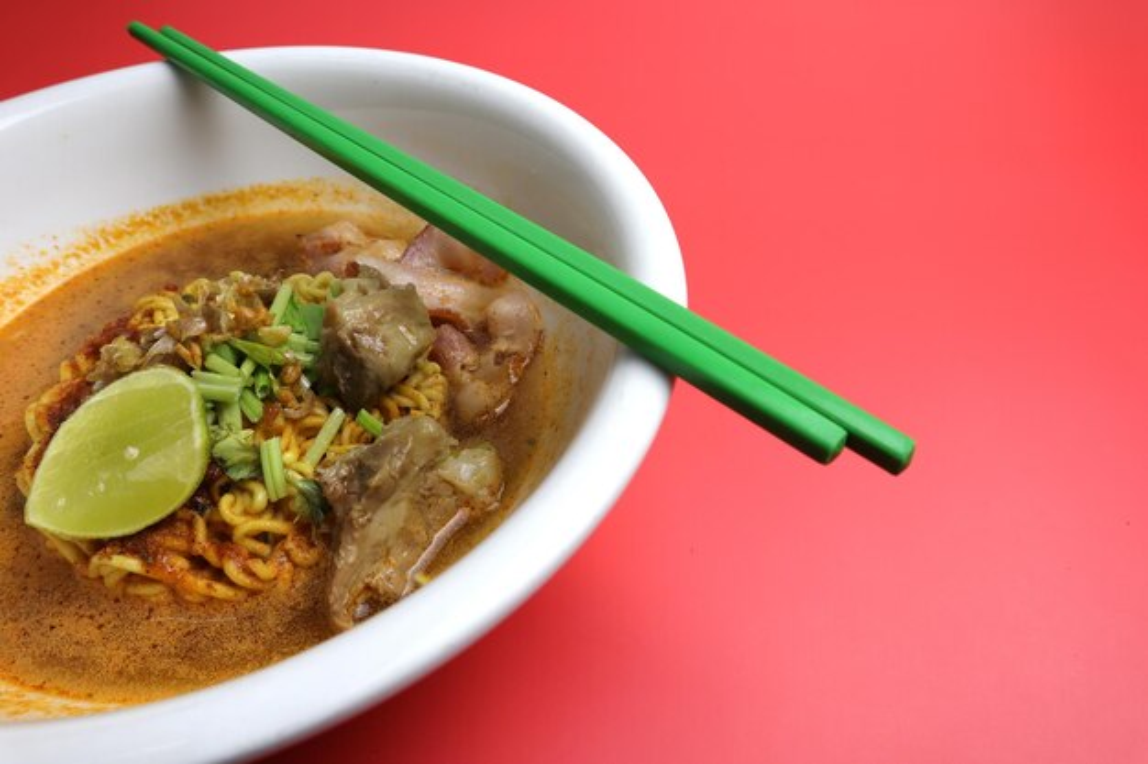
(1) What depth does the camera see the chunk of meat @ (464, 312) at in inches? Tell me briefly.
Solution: The chunk of meat @ (464, 312) has a depth from the camera of 16 inches.
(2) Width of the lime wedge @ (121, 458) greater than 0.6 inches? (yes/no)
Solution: Yes.
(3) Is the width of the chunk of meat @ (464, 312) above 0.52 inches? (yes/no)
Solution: Yes.
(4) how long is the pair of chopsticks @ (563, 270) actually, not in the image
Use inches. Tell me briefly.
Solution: The longest visible dimension of the pair of chopsticks @ (563, 270) is 8 inches.
